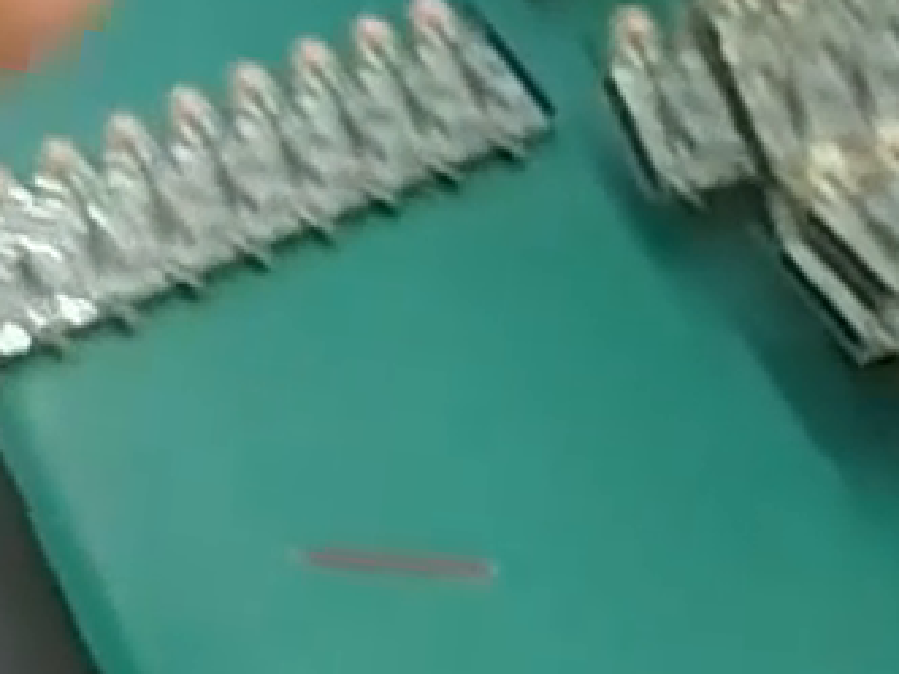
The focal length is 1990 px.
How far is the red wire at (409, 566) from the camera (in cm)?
39.4
